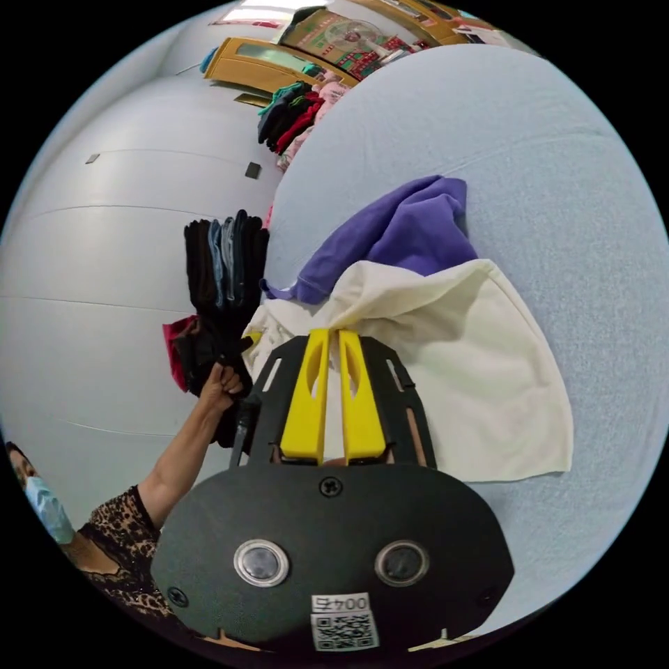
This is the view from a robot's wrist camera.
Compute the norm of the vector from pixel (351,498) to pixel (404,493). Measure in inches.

approx 0.6 in

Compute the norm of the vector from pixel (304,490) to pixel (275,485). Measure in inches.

approx 0.3 in

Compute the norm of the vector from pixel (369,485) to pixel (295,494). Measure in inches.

approx 0.8 in

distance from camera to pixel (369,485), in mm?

Maybe 45 mm.

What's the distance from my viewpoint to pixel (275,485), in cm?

The depth is 4.4 cm.

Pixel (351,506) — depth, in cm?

Around 4.0 cm.

